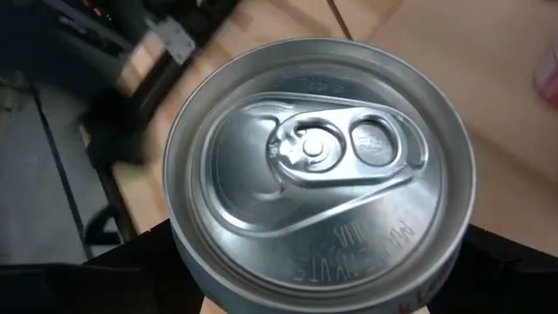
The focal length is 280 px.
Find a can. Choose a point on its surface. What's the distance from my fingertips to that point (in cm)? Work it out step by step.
Where the fingertips would meet: at (307, 209), depth ≈ 11.0 cm
Can: at (318, 167), depth ≈ 6.2 cm
Ahead = object depth - fingertip depth = 6.2 - 11.0 = -4.8 cm
Right of the fingertips ≈ -0.2 cm
Down from the fingertips ≈ -1.8 cm
Distance = √(ahead² + right² + down²) = √((-4.8)² + (-0.2)² + (-1.8)²) = 5.1 cm
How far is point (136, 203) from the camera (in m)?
0.575
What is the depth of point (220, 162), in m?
0.067
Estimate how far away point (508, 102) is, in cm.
26.4
